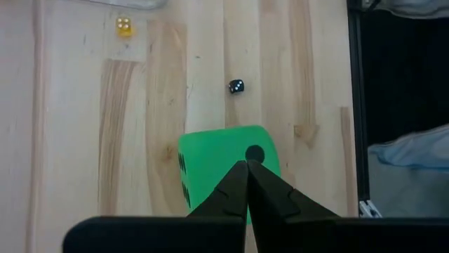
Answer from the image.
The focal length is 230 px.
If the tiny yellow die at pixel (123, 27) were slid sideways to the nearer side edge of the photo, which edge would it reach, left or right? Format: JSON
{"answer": "left"}

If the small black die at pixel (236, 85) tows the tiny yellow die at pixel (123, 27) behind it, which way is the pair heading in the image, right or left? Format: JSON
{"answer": "right"}

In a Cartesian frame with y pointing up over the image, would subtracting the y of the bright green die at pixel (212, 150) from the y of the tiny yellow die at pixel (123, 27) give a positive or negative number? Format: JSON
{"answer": "positive"}

